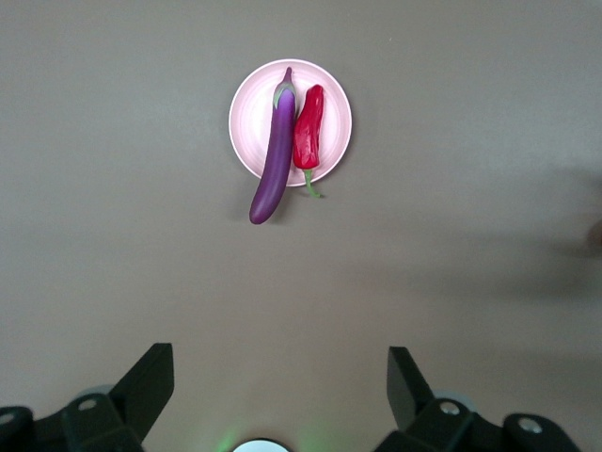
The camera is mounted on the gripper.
1. Between the pink plate located at (x=242, y=132) and the spot at (x=58, y=278), what's the distance, in meters? Leave out the unit.
0.449
2. the camera and the pink plate located at (x=242, y=132) more than 1 m apart? Answer yes or no.
No
3. What's the camera's distance to the spot at (x=567, y=361), in meters? Leave out the unit.
0.650
4. Which is further off, the spot at (x=476, y=62) or the spot at (x=490, y=379)?
spot at (x=490, y=379)
5. What's the range from the camera to the spot at (x=58, y=278), in meters? Leave out the unit.
0.684
6. Give the depth of the spot at (x=118, y=165) relative to the camera. In meters, please. Leave out the unit.
0.639
7. What is the depth value of the spot at (x=578, y=220), in meters? Leave out the unit.
0.606
